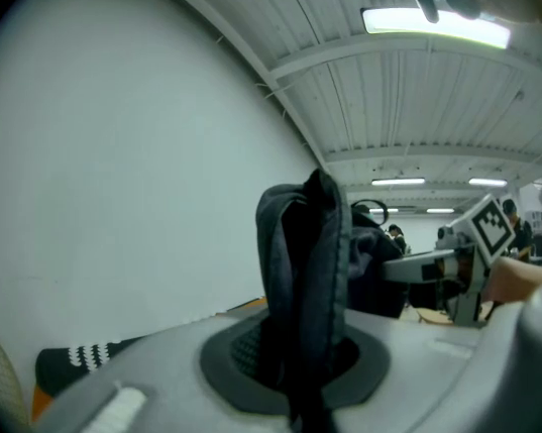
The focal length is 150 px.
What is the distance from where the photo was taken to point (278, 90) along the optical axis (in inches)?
59.64

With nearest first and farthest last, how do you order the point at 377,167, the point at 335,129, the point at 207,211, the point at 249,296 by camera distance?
the point at 207,211 < the point at 249,296 < the point at 335,129 < the point at 377,167

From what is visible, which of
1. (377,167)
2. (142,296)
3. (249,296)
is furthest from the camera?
(377,167)

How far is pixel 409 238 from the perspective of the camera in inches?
205.17

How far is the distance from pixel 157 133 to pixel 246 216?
933mm

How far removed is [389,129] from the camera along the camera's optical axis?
81.08 inches

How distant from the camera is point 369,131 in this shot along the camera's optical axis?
2264 millimetres

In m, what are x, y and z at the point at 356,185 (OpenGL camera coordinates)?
(2.870, 1.092, -4.669)

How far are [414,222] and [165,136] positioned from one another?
27.037ft

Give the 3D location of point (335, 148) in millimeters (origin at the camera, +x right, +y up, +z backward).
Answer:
(1367, 1474, -2991)

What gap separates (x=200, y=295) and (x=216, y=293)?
5.66 inches

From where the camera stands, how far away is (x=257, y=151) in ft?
5.110

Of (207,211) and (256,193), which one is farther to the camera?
(256,193)

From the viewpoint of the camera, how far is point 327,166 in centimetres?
336.3

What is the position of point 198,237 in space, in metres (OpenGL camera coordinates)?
(-0.490, -0.138, -0.970)

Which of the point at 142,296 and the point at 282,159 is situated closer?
the point at 142,296

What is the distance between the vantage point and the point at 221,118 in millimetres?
1137

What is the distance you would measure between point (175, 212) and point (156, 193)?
0.155 meters

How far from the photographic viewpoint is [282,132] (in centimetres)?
201.6

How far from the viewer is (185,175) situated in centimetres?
90.2

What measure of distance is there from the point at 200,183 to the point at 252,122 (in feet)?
3.082

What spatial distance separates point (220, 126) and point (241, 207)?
704 millimetres
